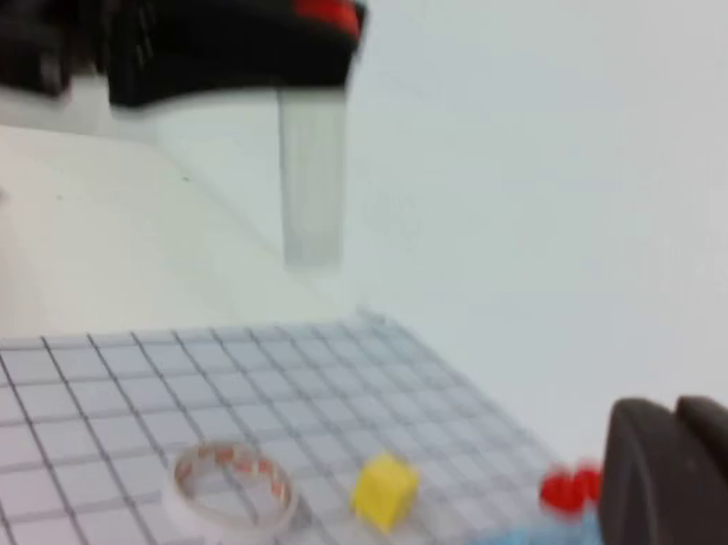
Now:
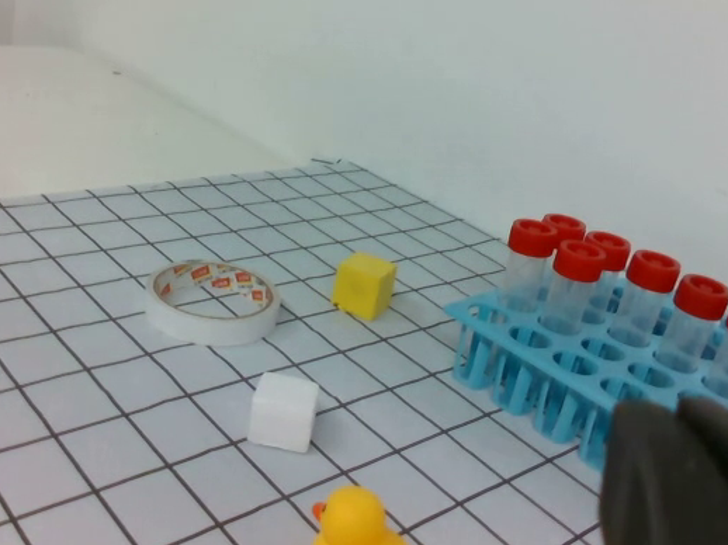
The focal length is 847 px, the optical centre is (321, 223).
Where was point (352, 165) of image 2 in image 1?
[396, 326]
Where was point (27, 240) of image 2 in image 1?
[64, 393]
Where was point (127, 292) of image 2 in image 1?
[149, 471]
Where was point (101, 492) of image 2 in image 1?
out of view
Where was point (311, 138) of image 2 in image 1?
[360, 289]
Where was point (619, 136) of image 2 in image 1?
[667, 374]
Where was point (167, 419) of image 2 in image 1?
out of view
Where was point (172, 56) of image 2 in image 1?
[240, 177]
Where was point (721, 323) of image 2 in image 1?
out of view
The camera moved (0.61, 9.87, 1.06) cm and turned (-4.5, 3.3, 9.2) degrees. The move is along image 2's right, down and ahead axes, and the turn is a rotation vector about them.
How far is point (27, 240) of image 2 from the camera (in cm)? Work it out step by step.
Match in image 1: (64, 393)
Lens distortion: small
Without the rotation = (64, 393) rotated by (4.5, -3.3, -9.2) degrees = (40, 370)
Disparity in y = 370 - 240 = 130 px
Pixels from centre = 370 - 223 = 147 px
Depth = (focal length · move down - pixels from centre · move ahead) / disparity = (847 · 9.87 - 147 · 1.06) / 130 = (8359.89 - 155.82) / 130 = 8204.07 / 130 = 63.1 cm
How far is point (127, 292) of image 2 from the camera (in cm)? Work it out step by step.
Match in image 1: (149, 471)
Lens distortion: small
Without the rotation = (149, 471) rotated by (4.5, -3.3, -9.2) degrees = (138, 431)
Disparity in y = 431 - 292 = 139 px
Pixels from centre = 431 - 223 = 208 px
Depth = (focal length · move down - pixels from centre · move ahead) / disparity = (847 · 9.87 - 208 · 1.06) / 139 = (8359.89 - 220.48) / 139 = 8139.41 / 139 = 58.6 cm
